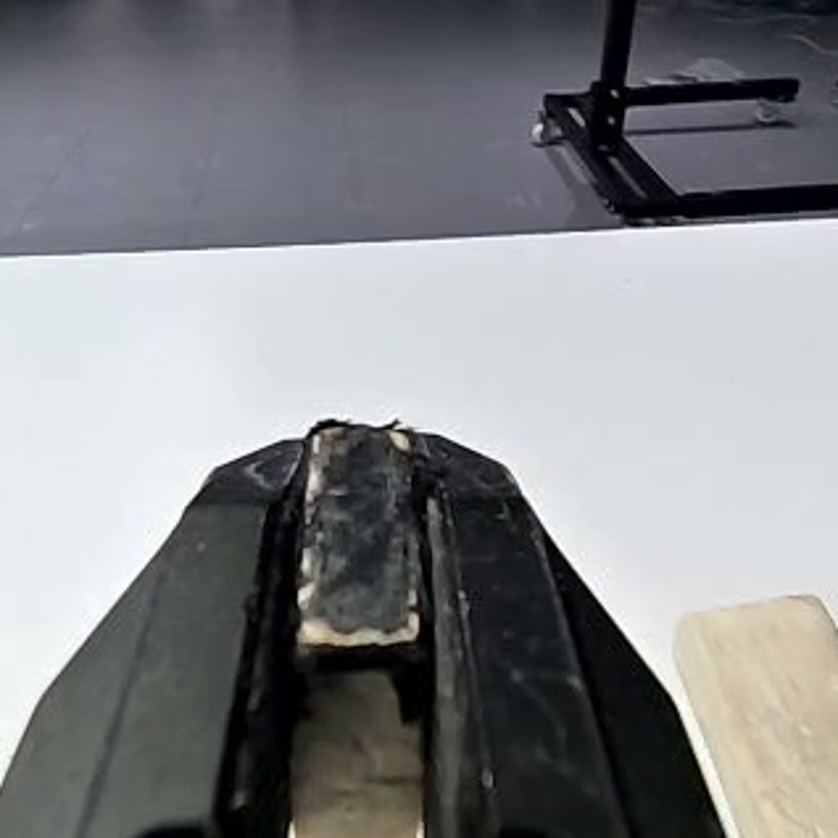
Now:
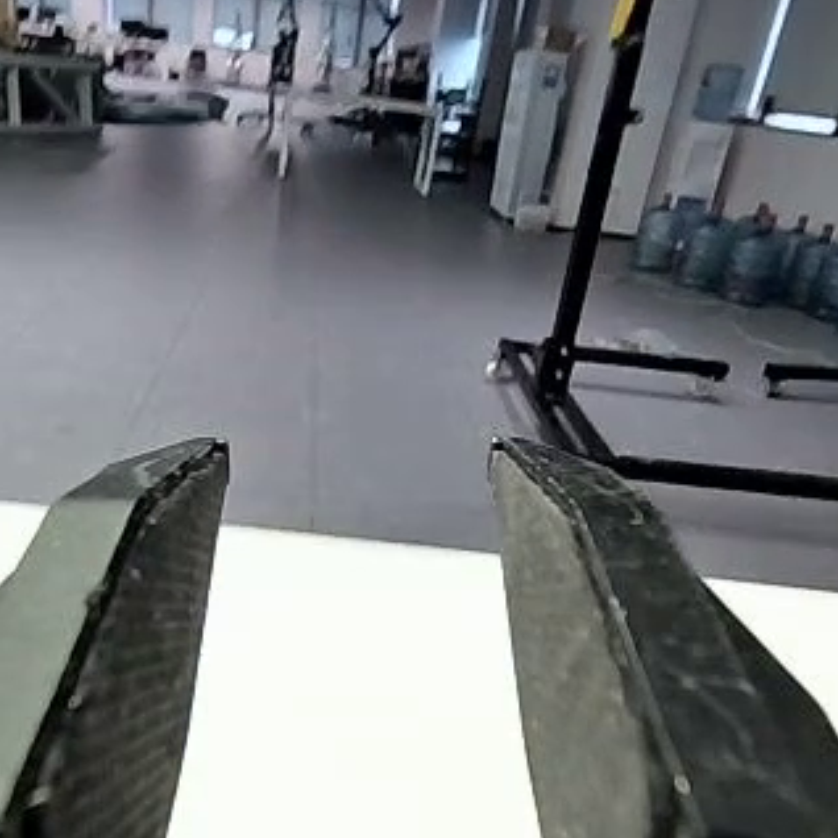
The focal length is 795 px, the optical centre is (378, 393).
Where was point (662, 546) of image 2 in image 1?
on the gripper
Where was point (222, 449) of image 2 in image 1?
on the gripper
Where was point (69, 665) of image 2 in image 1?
on the gripper
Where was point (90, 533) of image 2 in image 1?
on the gripper
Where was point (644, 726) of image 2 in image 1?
on the gripper
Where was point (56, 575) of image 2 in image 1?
on the gripper
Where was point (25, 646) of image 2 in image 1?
on the gripper
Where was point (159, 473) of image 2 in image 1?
on the gripper
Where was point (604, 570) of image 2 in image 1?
on the gripper
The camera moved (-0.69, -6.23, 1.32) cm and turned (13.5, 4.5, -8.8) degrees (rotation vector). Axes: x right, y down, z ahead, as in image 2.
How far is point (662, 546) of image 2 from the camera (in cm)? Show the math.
Same point in image 1: it moves with the camera, so can't triangulate
Depth by eye ≈ 7.0 cm
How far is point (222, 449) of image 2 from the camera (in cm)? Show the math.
Same point in image 1: it moves with the camera, so can't triangulate
Depth by eye ≈ 9.4 cm
